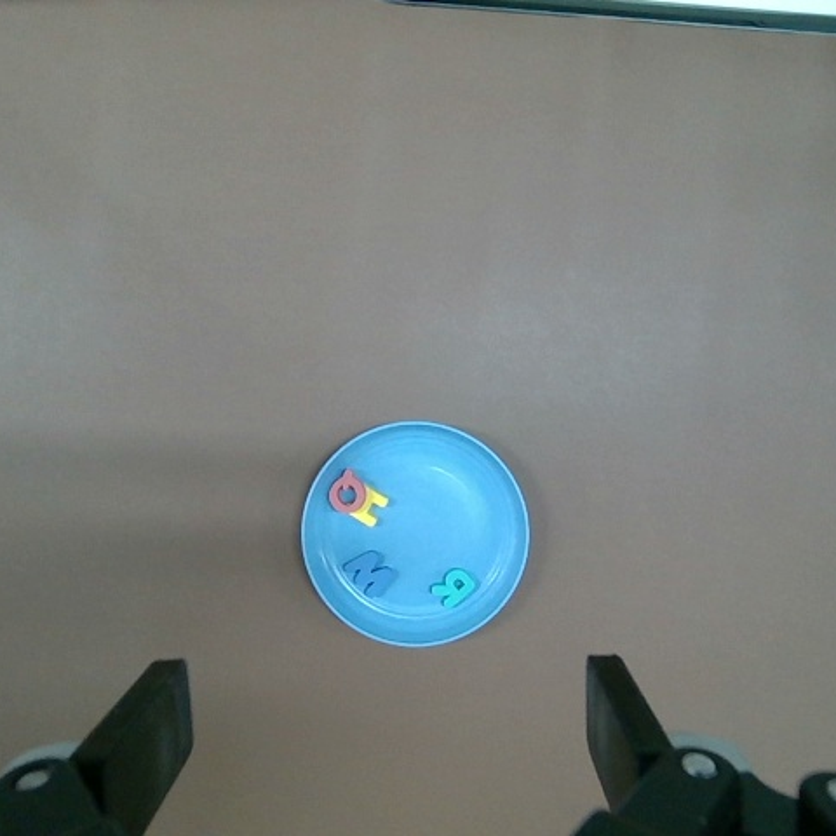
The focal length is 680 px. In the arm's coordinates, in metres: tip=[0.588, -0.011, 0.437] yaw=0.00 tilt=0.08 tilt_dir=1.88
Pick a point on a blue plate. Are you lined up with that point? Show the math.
Blue plate: pixel (417, 535)
Spot straight below the gripper: (430, 470)
Error right in the image ~ -0.013 m
Error up in the image ~ -0.058 m
Image right, in the arm's axes = (cos(yaw), sin(yaw)) = (cos(0.00), sin(0.00)) = (1.000, 0.000)
Image up, in the arm's axes = (-sin(yaw), cos(yaw)) = (0.000, 1.000)
Move = error right * image right + error up * image up = -0.013 * (1.000, 0.000) + (-0.058) * (0.000, 1.000) = (-0.013, -0.058) m
Goal = tip + move = (0.588, -0.011) + (-0.013, -0.058) = (0.575, -0.069) m
Length of the move = sqrt((-0.013)**2 + (-0.058)**2) = 0.059 m
Lined up (within 0.02 m)? 0.059 >= 0.02, so no
